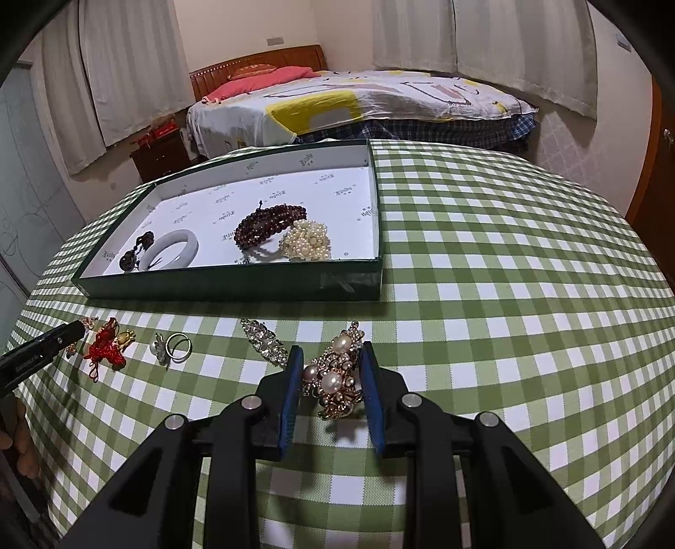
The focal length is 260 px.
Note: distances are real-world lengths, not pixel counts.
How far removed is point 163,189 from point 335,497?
17.13 inches

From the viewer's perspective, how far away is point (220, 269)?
142mm

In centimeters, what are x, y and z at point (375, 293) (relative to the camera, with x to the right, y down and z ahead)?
(2.3, 1.1, 15.2)

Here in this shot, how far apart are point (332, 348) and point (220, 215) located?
21.2 cm

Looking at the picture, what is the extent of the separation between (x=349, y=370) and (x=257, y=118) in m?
0.550

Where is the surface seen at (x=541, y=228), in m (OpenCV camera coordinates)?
(0.204, -0.049, 0.196)

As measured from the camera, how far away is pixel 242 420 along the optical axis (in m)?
0.062

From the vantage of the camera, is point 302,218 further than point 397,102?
No

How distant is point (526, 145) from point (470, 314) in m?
1.593

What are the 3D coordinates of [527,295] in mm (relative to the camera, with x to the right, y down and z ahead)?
(134, 12, 146)

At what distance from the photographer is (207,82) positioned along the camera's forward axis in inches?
64.21

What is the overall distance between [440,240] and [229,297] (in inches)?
6.42

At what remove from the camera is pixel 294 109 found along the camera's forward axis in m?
0.456

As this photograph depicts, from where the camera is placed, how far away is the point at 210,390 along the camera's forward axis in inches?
4.93

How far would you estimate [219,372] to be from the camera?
13.3 cm

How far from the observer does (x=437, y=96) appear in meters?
0.678

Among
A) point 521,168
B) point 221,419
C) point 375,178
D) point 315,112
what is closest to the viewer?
point 221,419

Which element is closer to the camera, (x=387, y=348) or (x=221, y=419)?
(x=221, y=419)

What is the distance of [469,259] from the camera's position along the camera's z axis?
6.91 inches

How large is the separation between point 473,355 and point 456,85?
128.8cm

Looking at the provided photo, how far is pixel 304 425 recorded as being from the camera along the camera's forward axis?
0.359 feet

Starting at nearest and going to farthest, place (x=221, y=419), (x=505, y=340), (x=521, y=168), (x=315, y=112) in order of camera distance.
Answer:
(x=221, y=419) → (x=505, y=340) → (x=521, y=168) → (x=315, y=112)

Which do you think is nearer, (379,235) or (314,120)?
(379,235)
